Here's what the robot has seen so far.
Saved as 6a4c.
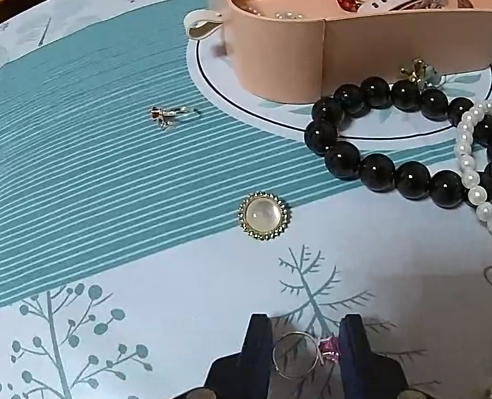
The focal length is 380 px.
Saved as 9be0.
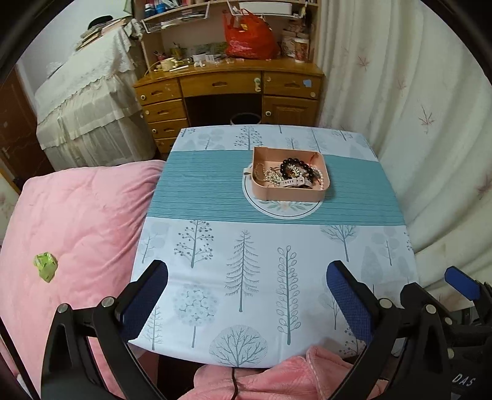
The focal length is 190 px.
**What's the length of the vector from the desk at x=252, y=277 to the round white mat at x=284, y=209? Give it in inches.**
6.5in.

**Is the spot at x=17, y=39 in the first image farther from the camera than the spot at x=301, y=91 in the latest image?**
No.

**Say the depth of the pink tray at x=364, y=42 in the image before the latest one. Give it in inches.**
6.5in.

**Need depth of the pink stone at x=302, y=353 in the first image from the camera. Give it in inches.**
4.8in.

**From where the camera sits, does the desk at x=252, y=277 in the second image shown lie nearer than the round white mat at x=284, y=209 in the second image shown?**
Yes.

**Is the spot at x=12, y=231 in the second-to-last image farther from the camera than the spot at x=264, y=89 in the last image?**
No.

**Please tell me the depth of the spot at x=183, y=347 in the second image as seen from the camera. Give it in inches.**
10.4in.

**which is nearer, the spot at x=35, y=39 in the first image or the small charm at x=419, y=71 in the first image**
The small charm at x=419, y=71 in the first image.

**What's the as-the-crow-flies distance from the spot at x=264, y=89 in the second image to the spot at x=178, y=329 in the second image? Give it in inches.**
45.0in.

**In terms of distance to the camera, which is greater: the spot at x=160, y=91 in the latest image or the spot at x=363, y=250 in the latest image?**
The spot at x=160, y=91 in the latest image.

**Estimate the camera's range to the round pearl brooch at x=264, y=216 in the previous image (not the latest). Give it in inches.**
6.0in.

